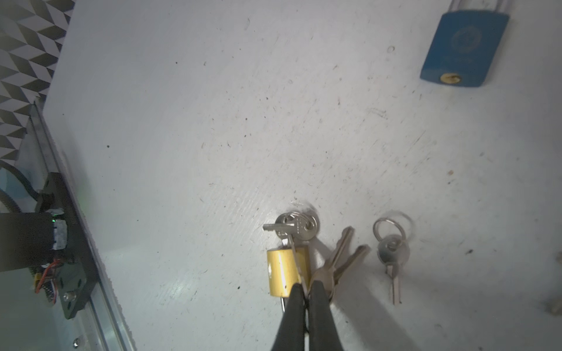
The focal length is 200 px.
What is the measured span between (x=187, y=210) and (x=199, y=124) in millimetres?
70

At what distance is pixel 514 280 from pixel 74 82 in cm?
50.2

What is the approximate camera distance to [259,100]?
0.139 metres

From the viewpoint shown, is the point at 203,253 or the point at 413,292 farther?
the point at 203,253

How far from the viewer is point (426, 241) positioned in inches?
3.61

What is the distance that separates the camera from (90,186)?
24.5cm

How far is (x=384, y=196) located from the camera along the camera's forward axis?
0.330ft

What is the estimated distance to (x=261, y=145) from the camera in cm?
13.6

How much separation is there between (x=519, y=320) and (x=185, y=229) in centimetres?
20.5

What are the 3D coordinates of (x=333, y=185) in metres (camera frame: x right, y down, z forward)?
(0.018, 0.000, 0.112)

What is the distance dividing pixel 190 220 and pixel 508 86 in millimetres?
209

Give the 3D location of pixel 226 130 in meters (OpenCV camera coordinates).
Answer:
(-0.059, -0.041, 0.152)

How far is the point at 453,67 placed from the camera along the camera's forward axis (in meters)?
0.085

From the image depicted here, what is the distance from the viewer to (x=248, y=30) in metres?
0.149

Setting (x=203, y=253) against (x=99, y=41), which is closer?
(x=203, y=253)

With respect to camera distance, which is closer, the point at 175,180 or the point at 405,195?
the point at 405,195

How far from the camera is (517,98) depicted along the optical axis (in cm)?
8.2

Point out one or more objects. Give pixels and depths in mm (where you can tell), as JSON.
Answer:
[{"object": "ring", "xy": [384, 219]}, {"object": "small brass padlock", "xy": [284, 271], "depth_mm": 105}]
